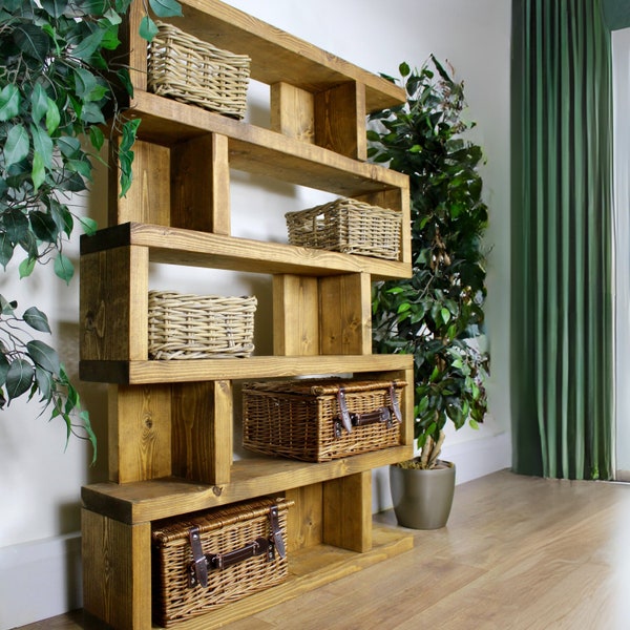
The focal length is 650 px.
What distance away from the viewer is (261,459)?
6.02 ft

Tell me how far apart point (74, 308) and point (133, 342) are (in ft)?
1.12

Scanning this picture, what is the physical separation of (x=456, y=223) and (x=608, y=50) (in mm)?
1289

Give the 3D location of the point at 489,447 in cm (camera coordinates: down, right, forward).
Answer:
(64, 84, 314)

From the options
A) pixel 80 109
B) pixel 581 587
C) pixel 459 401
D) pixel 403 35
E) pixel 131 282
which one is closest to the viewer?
pixel 80 109

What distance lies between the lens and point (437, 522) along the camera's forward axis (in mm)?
2182

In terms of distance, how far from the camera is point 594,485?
2816mm

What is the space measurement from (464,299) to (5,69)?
1.85m

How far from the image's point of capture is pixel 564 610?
4.94ft

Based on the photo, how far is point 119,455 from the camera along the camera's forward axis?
1.51 metres

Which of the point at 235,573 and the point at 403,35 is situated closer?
the point at 235,573

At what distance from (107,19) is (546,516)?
6.88ft

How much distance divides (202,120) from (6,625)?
1.20 meters

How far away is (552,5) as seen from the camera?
3.10 meters

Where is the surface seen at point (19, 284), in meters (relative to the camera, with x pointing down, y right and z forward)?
(-0.07, -0.68, 1.51)

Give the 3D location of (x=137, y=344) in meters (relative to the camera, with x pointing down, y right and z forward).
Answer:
(0.06, -0.37, 1.37)

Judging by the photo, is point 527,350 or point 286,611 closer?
point 286,611

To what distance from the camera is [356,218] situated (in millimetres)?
1891

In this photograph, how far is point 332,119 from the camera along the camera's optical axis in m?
2.02

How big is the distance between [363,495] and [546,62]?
231cm

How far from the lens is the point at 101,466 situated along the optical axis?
1656 mm

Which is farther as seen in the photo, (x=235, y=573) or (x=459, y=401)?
(x=459, y=401)

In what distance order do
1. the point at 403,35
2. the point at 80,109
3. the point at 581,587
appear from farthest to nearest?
the point at 403,35 > the point at 581,587 > the point at 80,109
